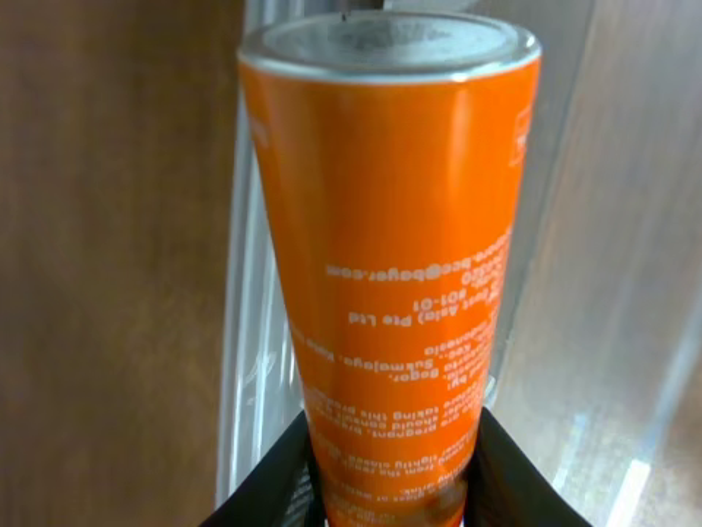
The gap between the jaw tips and the orange tube is about 6.8 cm.
